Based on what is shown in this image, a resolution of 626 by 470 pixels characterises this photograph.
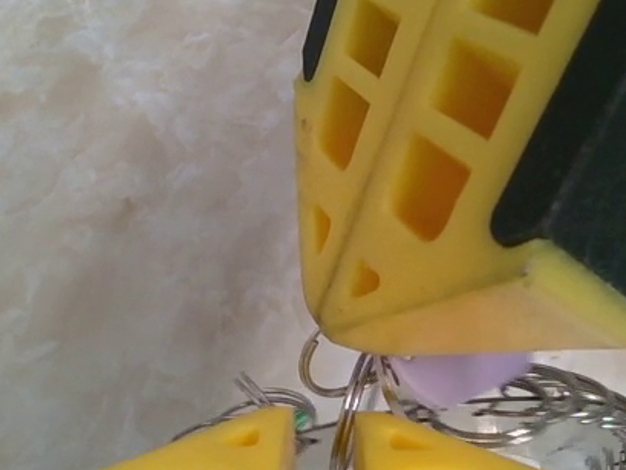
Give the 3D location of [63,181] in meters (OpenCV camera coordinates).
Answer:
(-0.138, -0.030, 0.334)

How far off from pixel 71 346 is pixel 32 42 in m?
0.239

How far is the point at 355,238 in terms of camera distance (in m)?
0.075

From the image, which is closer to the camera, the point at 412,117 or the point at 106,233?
the point at 412,117

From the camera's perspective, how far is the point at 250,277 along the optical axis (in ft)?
0.962

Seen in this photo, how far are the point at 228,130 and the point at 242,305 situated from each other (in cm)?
11.6

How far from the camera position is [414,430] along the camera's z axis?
83 mm

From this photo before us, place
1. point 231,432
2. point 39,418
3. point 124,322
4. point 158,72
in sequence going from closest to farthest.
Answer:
point 231,432 → point 39,418 → point 124,322 → point 158,72

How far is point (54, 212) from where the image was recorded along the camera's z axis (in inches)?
12.68

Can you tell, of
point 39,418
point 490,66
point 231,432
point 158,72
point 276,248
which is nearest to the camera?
point 490,66

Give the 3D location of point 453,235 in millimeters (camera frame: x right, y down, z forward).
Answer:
(14, 0, 61)

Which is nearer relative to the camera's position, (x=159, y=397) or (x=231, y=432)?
(x=231, y=432)

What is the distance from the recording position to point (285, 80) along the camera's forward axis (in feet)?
1.229

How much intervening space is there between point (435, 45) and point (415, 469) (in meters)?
0.049

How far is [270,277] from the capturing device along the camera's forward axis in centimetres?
29.3

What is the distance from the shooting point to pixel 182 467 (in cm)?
7.2

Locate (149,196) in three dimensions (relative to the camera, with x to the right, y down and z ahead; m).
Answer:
(-0.088, -0.021, 0.325)

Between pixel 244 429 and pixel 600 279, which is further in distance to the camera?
pixel 244 429

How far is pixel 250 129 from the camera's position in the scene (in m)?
0.351

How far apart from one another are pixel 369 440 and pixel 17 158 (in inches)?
12.86

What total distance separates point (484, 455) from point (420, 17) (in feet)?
0.174

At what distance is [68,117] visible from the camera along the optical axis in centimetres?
36.3

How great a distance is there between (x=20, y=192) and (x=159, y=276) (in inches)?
4.04
